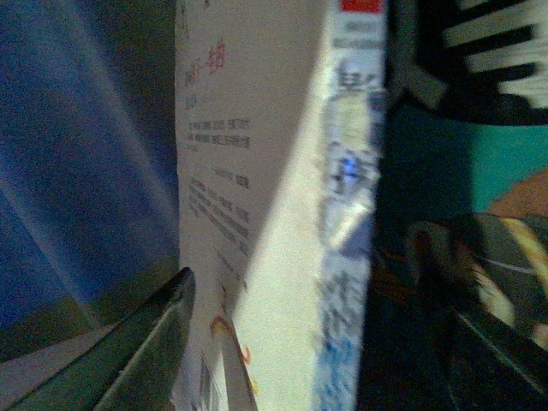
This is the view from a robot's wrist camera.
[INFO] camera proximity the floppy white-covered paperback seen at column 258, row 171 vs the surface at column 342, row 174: the surface at column 342, row 174
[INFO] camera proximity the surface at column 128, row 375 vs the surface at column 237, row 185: the surface at column 128, row 375
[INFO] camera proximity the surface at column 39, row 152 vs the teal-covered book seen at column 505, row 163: the teal-covered book seen at column 505, row 163
